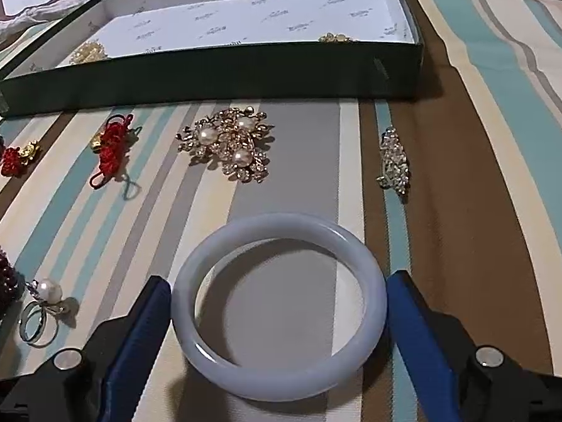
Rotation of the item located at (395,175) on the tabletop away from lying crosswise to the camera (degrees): 79°
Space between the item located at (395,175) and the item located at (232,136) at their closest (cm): 5.2 cm
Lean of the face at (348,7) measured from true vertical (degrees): 90°
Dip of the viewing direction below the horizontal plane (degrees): 49°
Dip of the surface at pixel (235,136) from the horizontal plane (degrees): 18°
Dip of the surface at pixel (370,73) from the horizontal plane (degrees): 88°
